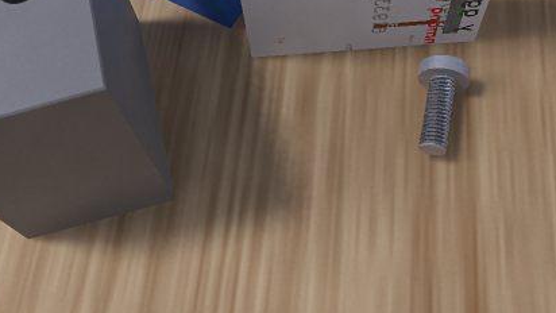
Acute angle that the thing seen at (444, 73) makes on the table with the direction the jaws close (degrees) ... 72
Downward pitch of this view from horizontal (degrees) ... 67
